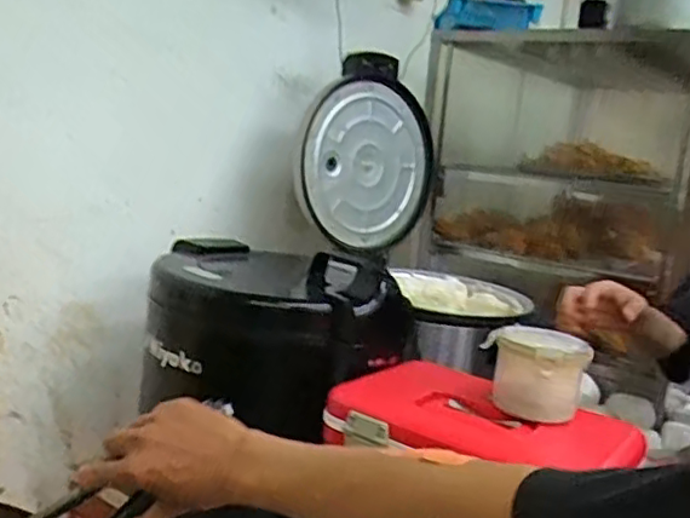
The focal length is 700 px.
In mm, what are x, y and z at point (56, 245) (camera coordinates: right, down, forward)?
(-493, -24, 1199)

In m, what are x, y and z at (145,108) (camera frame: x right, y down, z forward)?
(-0.382, -0.289, 1.346)

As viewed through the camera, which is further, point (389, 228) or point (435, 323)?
point (389, 228)

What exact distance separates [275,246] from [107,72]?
50.7 centimetres

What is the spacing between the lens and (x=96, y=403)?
1357mm

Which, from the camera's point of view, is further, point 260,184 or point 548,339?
point 260,184

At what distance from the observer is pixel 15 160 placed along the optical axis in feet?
3.942

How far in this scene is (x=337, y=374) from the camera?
3.133 ft

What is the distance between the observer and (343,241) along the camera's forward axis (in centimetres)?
155.0

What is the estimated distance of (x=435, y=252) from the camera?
65.85 inches

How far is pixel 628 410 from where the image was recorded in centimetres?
135.3

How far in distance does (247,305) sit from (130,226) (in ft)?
1.832

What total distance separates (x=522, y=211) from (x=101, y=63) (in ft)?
3.348

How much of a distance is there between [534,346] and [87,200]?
2.984 feet

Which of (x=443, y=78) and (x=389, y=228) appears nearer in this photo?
(x=389, y=228)

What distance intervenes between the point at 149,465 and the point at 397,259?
1142mm

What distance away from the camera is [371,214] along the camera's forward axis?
5.135 ft

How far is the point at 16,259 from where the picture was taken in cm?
114.0

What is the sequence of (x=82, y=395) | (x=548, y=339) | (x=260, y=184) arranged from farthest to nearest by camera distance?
(x=260, y=184)
(x=82, y=395)
(x=548, y=339)

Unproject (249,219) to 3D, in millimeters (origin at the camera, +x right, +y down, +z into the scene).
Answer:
(-209, -87, 1547)

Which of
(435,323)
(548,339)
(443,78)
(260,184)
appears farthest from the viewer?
(443,78)

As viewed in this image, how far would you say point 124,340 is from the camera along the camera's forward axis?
1357 mm

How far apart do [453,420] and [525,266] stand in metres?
0.879
